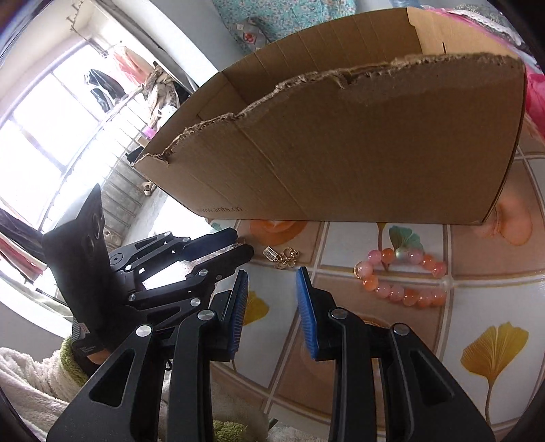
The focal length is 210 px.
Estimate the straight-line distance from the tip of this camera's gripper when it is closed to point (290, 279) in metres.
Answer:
0.029

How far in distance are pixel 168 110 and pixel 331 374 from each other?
1927 mm

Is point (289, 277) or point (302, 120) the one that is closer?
point (302, 120)

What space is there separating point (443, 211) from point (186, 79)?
2.011 m

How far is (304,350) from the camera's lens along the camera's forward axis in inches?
4.66

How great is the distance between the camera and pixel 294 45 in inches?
7.89

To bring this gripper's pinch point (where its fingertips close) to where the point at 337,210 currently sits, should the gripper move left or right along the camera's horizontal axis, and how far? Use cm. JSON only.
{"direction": "right", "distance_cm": 4.6}

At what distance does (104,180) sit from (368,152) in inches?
103.62

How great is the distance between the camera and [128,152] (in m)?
1.974

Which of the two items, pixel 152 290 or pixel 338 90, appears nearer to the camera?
pixel 338 90

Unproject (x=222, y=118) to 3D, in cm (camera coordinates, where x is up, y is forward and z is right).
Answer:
(5.3, 9.3, -2.3)

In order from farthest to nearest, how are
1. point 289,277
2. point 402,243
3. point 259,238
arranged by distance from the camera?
point 259,238 → point 289,277 → point 402,243

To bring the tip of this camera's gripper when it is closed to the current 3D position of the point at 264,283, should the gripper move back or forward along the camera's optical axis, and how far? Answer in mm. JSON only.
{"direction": "forward", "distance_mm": 35}

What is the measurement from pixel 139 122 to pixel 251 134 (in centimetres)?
276.4

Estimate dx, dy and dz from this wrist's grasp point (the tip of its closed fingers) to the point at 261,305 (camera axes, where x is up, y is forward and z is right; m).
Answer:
(-0.026, 0.026, -0.008)

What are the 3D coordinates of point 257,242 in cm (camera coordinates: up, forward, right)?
(-1.6, 19.1, -1.1)

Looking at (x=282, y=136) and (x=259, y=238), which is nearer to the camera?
(x=282, y=136)

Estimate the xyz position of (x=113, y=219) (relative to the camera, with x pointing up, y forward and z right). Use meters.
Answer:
(0.062, 1.922, -1.804)

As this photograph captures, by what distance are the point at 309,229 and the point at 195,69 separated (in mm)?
1847

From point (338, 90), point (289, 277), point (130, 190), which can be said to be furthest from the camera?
point (130, 190)

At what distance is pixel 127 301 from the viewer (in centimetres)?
11.5

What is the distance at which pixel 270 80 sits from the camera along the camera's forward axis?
0.262m

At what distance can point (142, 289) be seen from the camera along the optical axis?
0.437 ft

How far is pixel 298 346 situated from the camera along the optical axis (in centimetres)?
12.2

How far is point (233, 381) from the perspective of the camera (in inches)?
5.06

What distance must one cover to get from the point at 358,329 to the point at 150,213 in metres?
2.087

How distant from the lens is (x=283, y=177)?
0.127 metres
